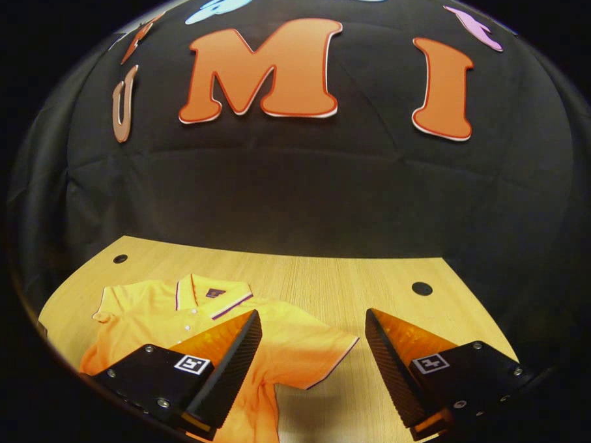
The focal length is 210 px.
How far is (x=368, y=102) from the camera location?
325mm

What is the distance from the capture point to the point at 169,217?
0.532 metres

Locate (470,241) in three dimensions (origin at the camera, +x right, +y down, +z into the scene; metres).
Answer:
(0.510, 0.067, 0.454)

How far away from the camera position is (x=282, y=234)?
51.8cm

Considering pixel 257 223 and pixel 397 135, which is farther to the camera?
pixel 257 223

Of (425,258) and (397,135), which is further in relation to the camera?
(425,258)

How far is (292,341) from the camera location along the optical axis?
278mm

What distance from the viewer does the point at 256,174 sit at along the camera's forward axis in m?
0.440

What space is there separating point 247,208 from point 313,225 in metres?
0.165

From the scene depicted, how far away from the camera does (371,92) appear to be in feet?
1.024

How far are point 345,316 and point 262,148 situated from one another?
1.313 feet

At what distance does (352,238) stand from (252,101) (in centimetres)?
42.3

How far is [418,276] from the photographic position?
0.421 meters

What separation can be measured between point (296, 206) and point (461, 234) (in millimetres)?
466

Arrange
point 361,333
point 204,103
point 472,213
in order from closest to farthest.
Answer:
point 361,333, point 204,103, point 472,213

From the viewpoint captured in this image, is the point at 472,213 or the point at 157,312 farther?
the point at 472,213

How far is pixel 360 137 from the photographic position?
0.368 metres

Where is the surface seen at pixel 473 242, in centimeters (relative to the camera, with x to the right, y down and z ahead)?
(52.8, 7.2, 45.4)

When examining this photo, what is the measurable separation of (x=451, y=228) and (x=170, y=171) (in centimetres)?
75.9

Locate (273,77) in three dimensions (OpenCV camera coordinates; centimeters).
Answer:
(-4.9, -31.9, 31.5)

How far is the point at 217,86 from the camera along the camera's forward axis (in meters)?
0.330

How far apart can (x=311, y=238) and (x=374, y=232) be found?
0.160 metres

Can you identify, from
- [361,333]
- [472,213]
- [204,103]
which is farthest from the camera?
[472,213]
